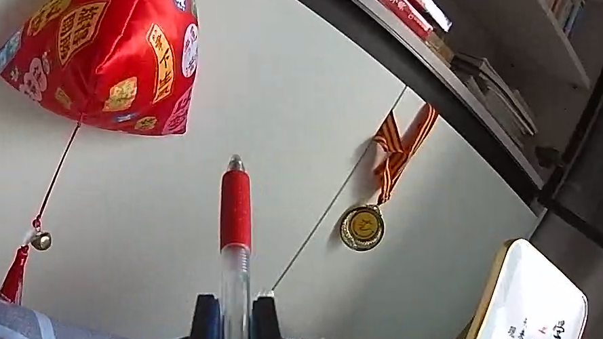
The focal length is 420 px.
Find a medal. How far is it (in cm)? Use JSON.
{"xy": [361, 224], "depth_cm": 56.3}
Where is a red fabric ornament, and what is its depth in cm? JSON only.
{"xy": [108, 53], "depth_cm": 22.9}
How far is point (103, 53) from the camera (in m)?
0.227
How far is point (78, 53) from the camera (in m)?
0.243
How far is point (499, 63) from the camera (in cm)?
87.9
